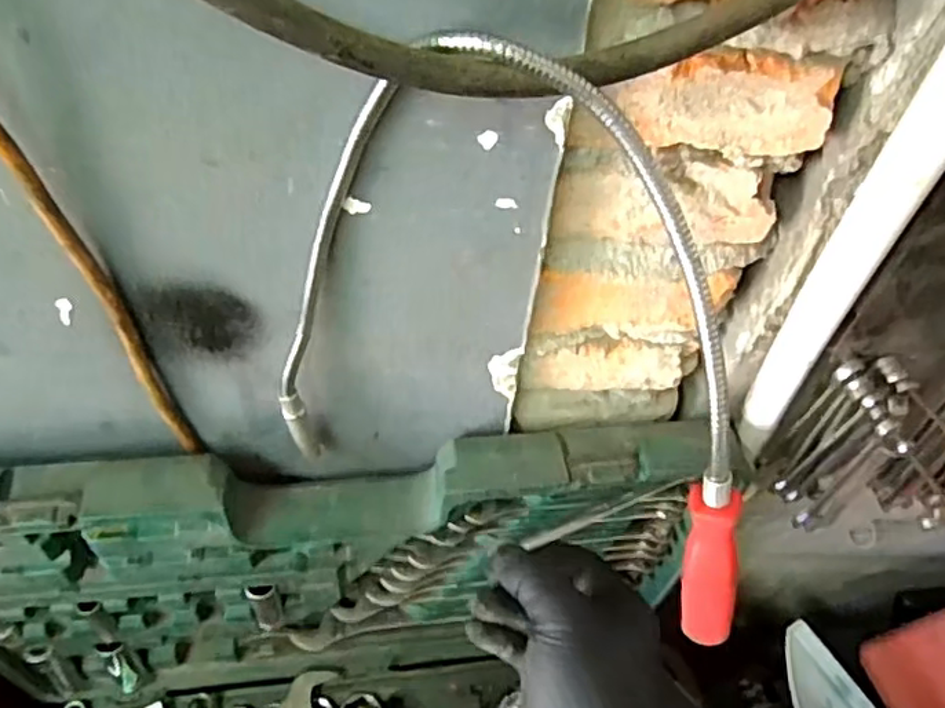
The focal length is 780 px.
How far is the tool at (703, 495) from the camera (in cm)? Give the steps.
Edge pixels: (435, 33), (723, 642)
Actual size parallel to the image plane ≈ 29.6 cm
Size in the image = √((723 - 435)² + (642 - 33)²) = 674 px
Depth = focal length · actual size / size in the image = 780 · 29.6 / 674 = 34.3 cm
